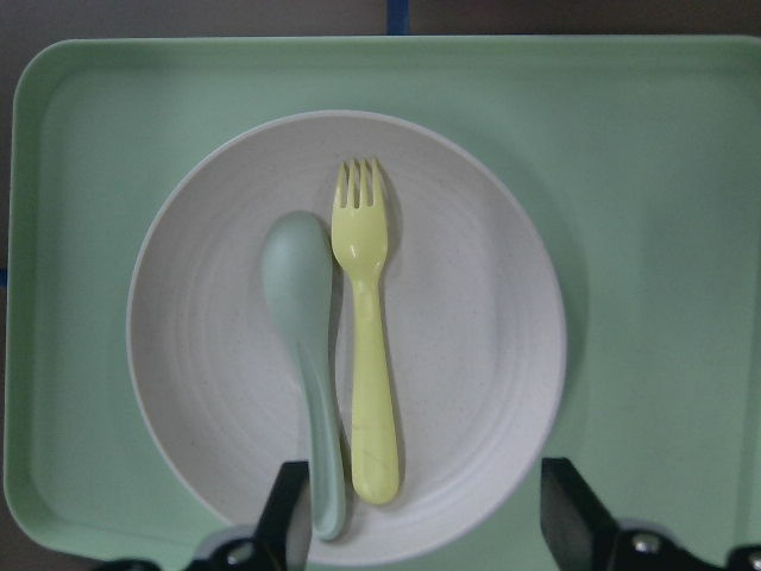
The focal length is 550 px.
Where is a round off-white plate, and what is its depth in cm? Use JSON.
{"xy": [471, 294], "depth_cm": 25.6}
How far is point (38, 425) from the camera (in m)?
0.301
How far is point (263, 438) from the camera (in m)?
0.272
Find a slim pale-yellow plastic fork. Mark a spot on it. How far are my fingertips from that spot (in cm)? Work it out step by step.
Where the fingertips would meet: at (423, 486), depth: about 16.0 cm
Slim pale-yellow plastic fork: at (360, 232), depth: about 24.8 cm
Ahead = object depth - fingertip depth = 24.8 - 16.0 = 8.8 cm
Right of the fingertips: about -2.2 cm
Down from the fingertips: about -8.3 cm
Distance = sqrt(ahead^2 + right^2 + down^2) = sqrt(8.8^2 + (-2.2)^2 + (-8.3)^2) = 12.3 cm
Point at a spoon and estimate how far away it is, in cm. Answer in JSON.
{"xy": [297, 258], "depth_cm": 25.6}
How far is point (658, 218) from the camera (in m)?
0.242
